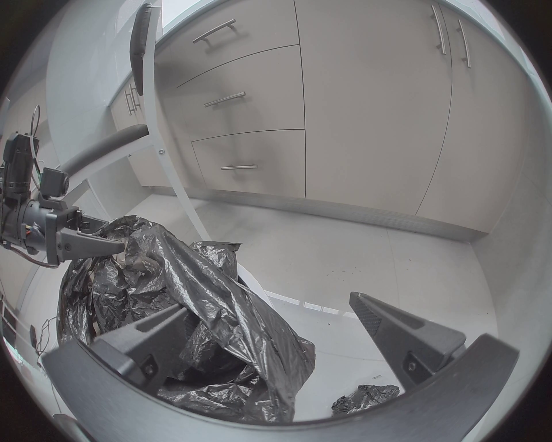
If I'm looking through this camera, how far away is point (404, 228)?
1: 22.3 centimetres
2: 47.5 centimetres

2

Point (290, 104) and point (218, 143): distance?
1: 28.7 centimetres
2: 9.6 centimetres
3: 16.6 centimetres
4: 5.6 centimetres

1

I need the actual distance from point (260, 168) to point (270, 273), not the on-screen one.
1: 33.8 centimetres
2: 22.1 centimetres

1

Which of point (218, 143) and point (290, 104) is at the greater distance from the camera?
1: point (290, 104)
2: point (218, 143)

2

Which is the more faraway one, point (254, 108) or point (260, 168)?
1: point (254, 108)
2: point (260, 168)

2

